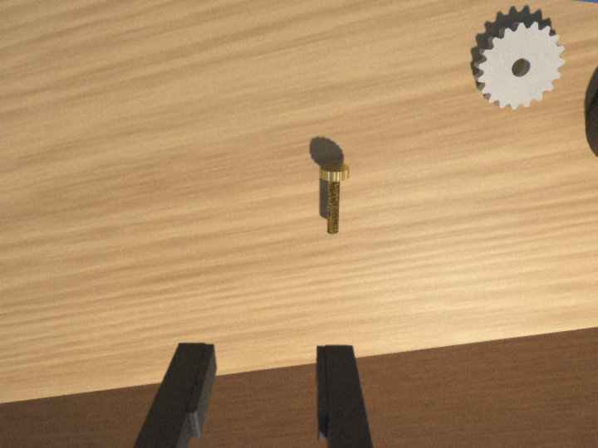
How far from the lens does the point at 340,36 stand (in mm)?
304

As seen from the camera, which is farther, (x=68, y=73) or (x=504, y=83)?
(x=68, y=73)

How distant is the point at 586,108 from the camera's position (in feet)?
1.038

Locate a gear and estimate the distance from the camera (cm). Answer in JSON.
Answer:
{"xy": [533, 71], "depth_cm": 29.8}

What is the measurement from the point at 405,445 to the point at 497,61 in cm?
188.2

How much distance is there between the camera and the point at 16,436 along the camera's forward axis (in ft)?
6.348

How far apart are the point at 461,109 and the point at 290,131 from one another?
131mm

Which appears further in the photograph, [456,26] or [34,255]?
[34,255]

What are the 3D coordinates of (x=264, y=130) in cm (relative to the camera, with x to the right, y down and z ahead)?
(-2.7, -7.4, 33.7)

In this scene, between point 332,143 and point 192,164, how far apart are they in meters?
0.117

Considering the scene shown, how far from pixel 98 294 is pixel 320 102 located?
28.4 cm

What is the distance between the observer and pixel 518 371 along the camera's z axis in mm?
1599

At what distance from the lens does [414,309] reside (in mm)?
407

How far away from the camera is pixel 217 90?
325mm

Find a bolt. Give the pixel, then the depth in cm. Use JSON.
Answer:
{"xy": [333, 192], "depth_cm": 34.0}

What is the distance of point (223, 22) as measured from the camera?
11.96 inches

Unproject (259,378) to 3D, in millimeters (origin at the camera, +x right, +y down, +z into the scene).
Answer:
(-156, 612, 1689)

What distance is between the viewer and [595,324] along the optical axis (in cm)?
40.3

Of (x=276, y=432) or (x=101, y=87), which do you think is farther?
(x=276, y=432)
